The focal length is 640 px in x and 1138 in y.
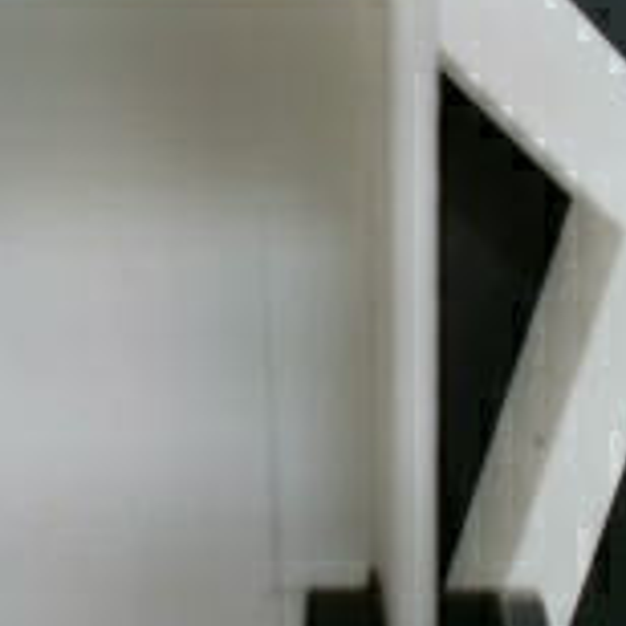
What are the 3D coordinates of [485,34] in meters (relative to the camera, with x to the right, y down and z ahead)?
(0.041, -0.037, 0.149)

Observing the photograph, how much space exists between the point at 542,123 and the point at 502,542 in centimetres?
6.8

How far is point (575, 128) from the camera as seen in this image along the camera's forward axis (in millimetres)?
155

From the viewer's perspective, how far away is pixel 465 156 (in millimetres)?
183

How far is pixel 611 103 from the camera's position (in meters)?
0.155

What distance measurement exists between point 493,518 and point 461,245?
0.046 metres

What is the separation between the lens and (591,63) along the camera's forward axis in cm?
15.3

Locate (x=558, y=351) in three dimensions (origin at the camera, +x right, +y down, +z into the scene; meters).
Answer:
(0.069, 0.006, 0.176)

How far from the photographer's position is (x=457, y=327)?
0.624 ft

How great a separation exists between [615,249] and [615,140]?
0.017 m

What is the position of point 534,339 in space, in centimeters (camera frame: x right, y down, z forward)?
(6.6, 0.4, 18.9)

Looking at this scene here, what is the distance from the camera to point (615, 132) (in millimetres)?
156

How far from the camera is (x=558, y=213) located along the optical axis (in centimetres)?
18.8

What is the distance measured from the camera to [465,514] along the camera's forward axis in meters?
0.200

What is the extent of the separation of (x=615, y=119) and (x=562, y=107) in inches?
0.57

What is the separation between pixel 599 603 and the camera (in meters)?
0.206
